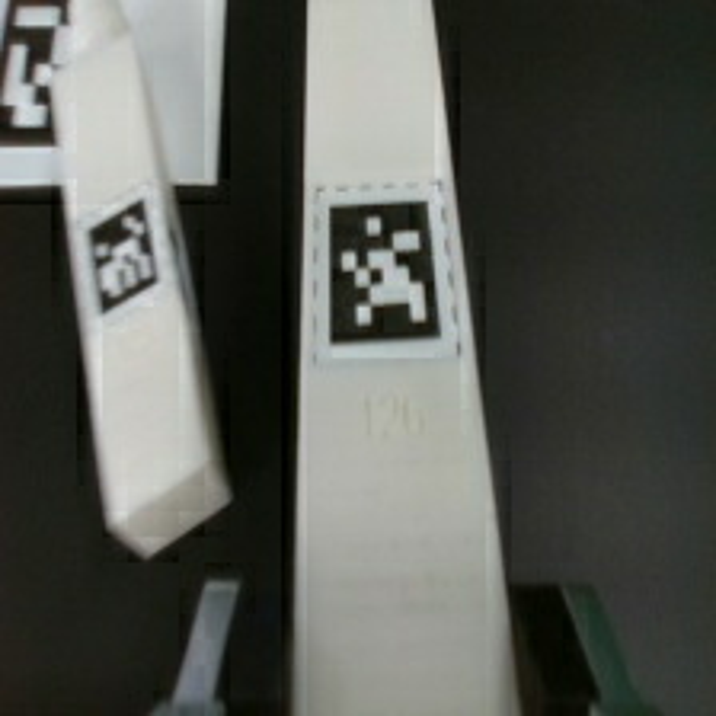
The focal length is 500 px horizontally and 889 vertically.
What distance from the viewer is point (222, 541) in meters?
0.178

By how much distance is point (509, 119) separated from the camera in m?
0.220

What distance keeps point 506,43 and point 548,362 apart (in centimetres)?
8.8

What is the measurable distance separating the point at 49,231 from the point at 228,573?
0.109 meters

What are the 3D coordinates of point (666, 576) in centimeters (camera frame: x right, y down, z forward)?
(10.7, 4.5, 17.9)

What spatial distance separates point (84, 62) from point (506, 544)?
0.182 metres

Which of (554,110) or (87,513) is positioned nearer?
(87,513)

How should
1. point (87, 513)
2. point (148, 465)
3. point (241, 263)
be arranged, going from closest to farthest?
1. point (148, 465)
2. point (87, 513)
3. point (241, 263)

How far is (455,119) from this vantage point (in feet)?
0.719

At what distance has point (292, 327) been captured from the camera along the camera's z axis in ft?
0.645

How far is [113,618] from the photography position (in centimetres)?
17.2

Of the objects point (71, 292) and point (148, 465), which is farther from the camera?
point (71, 292)

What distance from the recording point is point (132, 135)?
7.09 inches

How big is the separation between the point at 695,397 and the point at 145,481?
0.646 feet

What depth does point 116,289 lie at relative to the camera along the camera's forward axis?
0.166m

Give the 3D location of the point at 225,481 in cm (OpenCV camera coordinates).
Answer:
(-4.8, 2.6, 17.8)

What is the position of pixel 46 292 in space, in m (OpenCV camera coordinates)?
(-0.123, -0.013, 0.197)

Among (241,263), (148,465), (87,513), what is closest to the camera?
(148,465)

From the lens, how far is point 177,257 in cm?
18.0

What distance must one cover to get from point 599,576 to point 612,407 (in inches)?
1.46

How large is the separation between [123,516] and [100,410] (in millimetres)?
21

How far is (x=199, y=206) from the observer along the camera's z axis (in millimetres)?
207

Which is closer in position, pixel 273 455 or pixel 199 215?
pixel 273 455
